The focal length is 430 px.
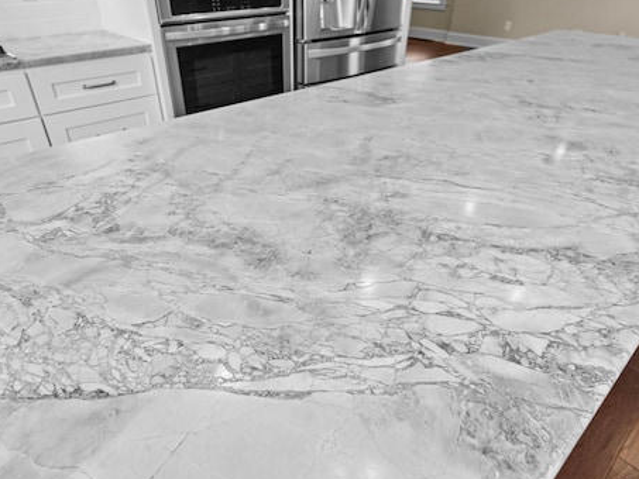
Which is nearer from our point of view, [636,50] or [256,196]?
[256,196]

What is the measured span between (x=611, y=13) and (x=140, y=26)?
16.1 ft

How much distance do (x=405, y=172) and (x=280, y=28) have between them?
5.80 ft

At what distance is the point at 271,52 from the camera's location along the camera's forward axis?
86.5 inches

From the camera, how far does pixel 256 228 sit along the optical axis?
0.57 meters

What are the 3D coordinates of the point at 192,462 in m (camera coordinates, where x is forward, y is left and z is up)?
(0.30, 0.09, -0.16)

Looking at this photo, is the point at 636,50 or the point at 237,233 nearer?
the point at 237,233

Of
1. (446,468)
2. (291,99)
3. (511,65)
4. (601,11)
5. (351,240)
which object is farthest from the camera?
(601,11)

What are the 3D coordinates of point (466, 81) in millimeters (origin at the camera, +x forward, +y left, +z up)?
(1251, -420, 461)

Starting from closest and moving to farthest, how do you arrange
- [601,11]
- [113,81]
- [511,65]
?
[511,65], [113,81], [601,11]

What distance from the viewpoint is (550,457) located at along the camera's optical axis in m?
0.33

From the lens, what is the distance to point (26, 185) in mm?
658

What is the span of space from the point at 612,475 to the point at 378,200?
1101 mm

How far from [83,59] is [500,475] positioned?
198 centimetres

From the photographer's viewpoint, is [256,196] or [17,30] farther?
[17,30]

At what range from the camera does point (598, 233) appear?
23.2 inches

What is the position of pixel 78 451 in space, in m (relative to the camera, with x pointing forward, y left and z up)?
(0.30, 0.18, -0.15)

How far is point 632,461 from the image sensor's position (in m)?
1.23

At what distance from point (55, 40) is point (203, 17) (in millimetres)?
745

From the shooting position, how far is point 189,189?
66cm

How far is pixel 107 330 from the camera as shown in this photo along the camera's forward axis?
41cm

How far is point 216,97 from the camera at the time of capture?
2064 millimetres

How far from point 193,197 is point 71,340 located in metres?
0.29
